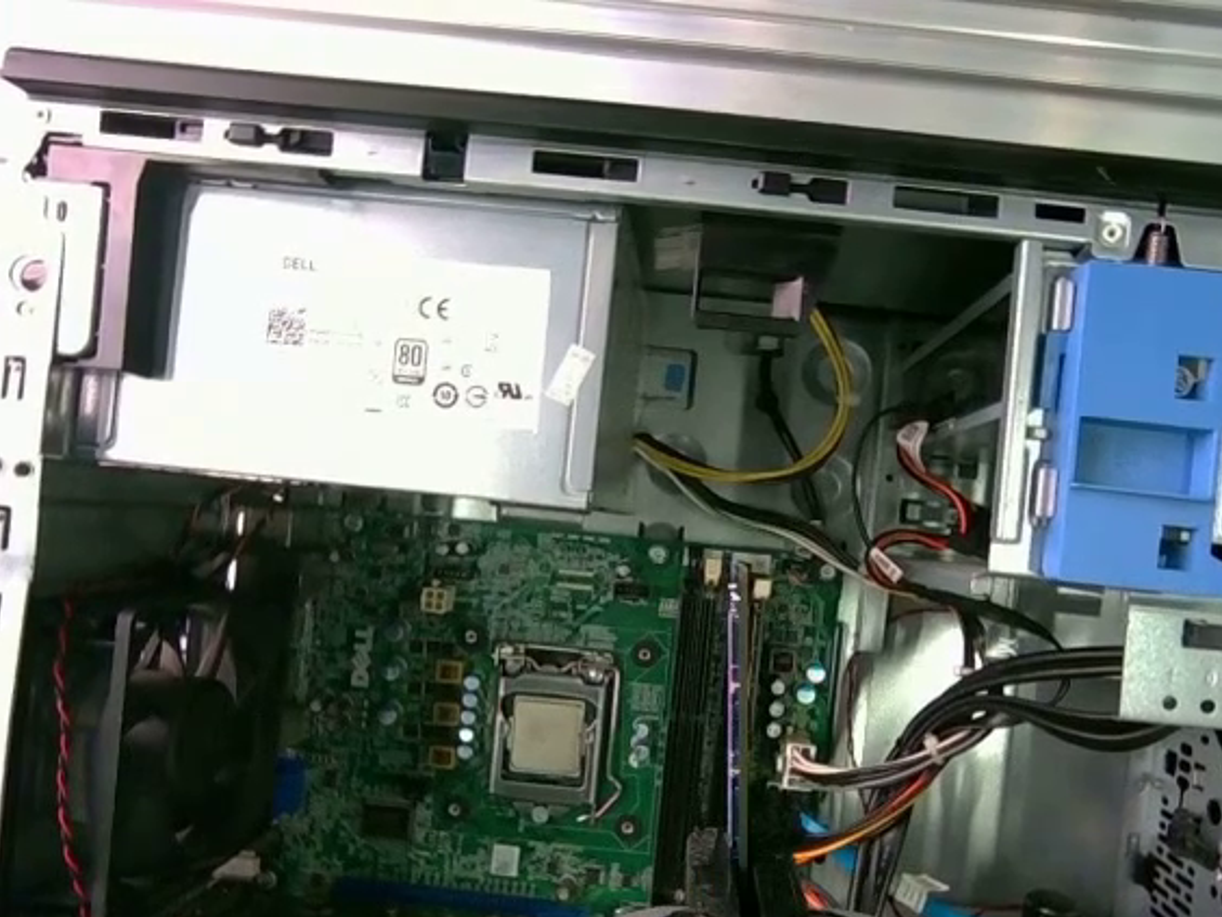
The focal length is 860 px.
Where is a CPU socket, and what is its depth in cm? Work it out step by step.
Pixel: (555, 694)
Edges: (550, 803), (558, 649)
Span in pixels = sqrt((558 - 550)^2 + (803 - 649)^2) = 154 px
True span: about 6.5 cm
Depth = focal length * true span / span in pixels = 860 * 6.5 / 154 = 36.3 cm
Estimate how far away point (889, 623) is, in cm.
38.1
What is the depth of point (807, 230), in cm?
22.3
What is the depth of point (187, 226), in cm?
22.7
